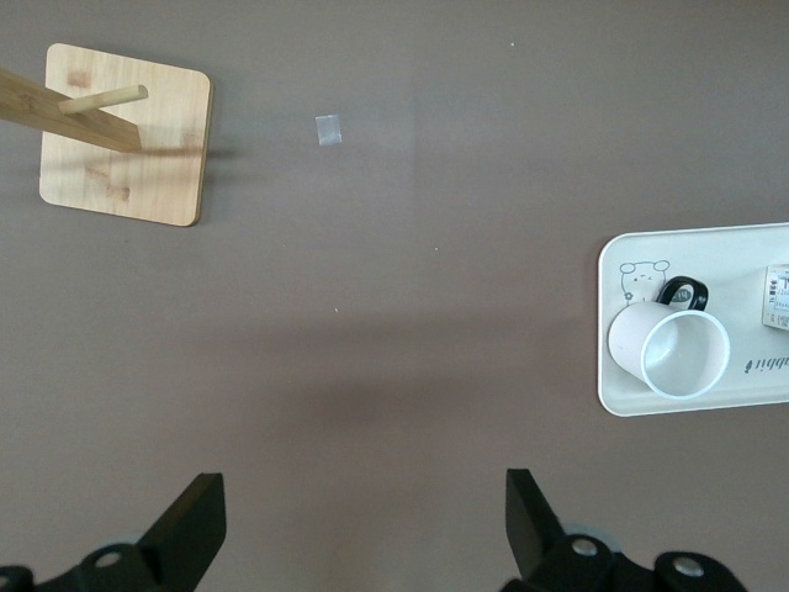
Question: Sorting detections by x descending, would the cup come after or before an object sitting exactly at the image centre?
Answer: before

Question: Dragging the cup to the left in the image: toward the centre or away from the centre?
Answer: toward the centre

